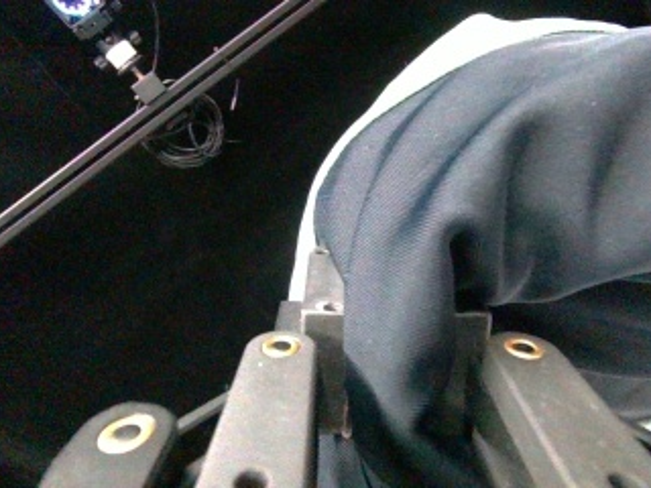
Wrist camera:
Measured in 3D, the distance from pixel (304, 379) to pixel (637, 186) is 6 centimeters.
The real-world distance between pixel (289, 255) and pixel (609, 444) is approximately 96 centimeters.
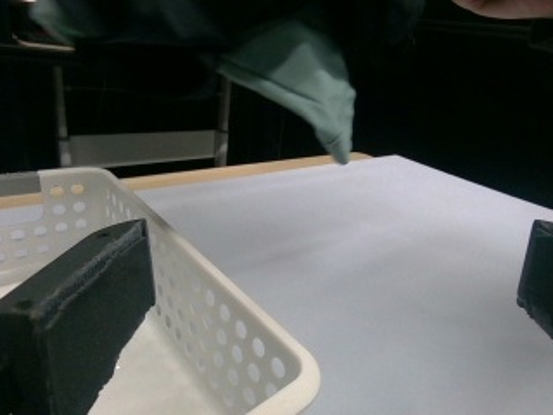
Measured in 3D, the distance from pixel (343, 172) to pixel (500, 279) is 35 centimeters.
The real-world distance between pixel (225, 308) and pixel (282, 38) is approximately 14 centimeters.
